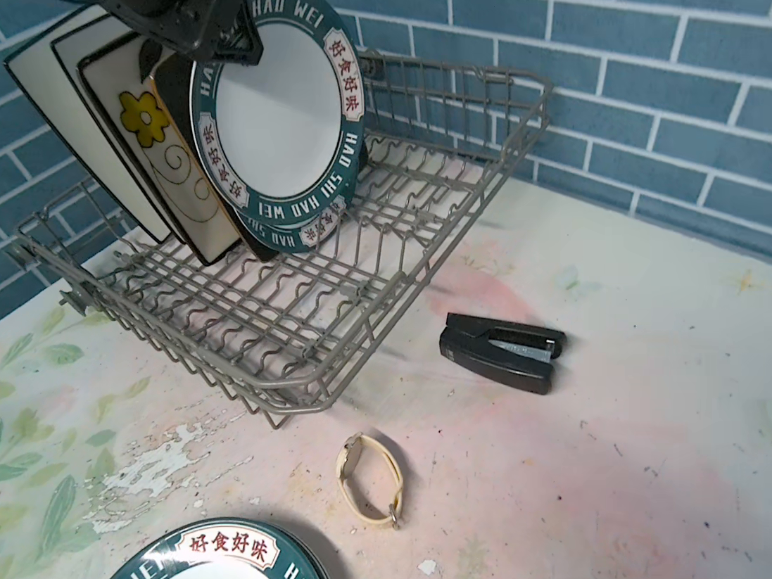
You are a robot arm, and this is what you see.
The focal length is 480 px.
[request] Which is more compact in actual size, the black stapler or the top round plate at <279, 112>?
1. the black stapler
2. the top round plate
[reply] 1.
[request] Relative to the top round plate at <279, 112>, which way is the black stapler in the photo: right or left?
1. left
2. right
[reply] 2.
[request] Image-space vertical direction needed to move the black stapler onto the top round plate at <279, 112>: up or down?
1. down
2. up
[reply] 2.
